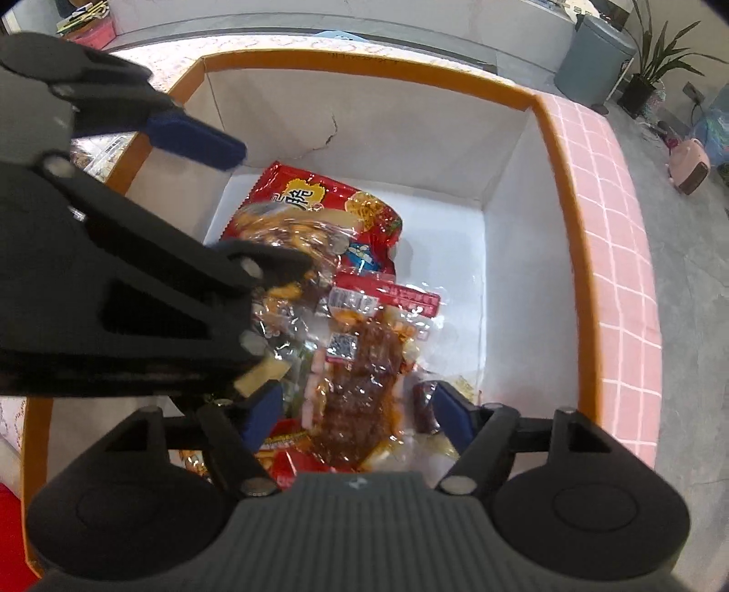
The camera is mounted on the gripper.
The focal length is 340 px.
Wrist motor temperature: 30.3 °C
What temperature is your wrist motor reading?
30.3 °C
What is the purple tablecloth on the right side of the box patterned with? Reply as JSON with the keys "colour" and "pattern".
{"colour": "pink, not purple", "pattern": "white grid lines"}
Which is at a greater distance from the camera, pixel column 452, row 295 or pixel column 163, row 264?
pixel column 452, row 295
More than 380 millimeters between the camera and pixel column 338, row 140? (Y/N)
N
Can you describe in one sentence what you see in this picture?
I'm looking down past my black gripper into an open box with a white inside and an orange-brown rim, which holds several packaged snacks, with a grey floor and a potted plant beyond it.
